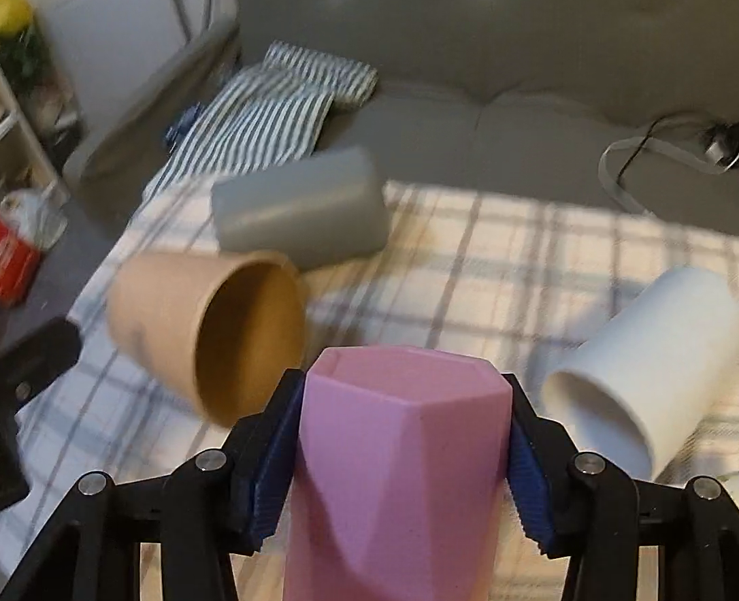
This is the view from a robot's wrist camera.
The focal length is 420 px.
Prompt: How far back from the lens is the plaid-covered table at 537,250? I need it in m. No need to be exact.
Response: About 0.26m.

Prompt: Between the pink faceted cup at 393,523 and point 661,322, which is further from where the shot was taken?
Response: Point 661,322.

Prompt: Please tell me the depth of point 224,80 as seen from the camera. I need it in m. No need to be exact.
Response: About 0.87m.

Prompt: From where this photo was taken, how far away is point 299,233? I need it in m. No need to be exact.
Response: About 0.24m.

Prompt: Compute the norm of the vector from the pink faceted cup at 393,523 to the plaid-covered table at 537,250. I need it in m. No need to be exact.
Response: About 0.23m.

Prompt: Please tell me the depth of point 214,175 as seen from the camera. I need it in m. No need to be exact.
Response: About 0.37m.

